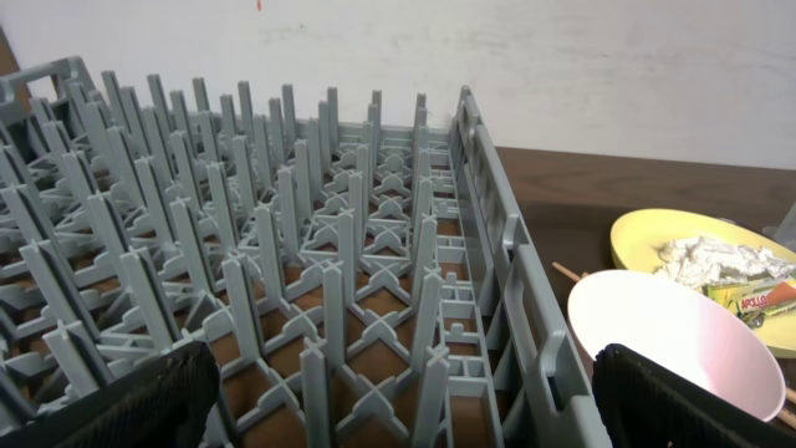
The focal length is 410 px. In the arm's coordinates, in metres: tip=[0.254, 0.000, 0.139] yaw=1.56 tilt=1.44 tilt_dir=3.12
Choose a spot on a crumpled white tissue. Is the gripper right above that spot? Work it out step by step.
Crumpled white tissue: at (721, 260)
Where the gripper would land: below the picture
Offset right in the picture ≈ 0.291 m
Offset up in the picture ≈ 0.214 m
Picture right, in the arm's axes = (cos(yaw), sin(yaw)) = (cos(1.56), sin(1.56)) = (0.011, 1.000)
Picture up, in the arm's axes = (-sin(yaw), cos(yaw)) = (-1.000, 0.011)
Move = offset right × picture right + offset up × picture up = 0.291 × (0.011, 1.000) + 0.214 × (-1.000, 0.011) = (-0.211, 0.293) m
Goal = tip + move = (0.254, 0.000) + (-0.211, 0.293) = (0.043, 0.293) m
Distance to move = √((-0.211)² + 0.293²) = 0.361 m
Lined up (within 0.02 m)? 0.361 ≥ 0.02, so no
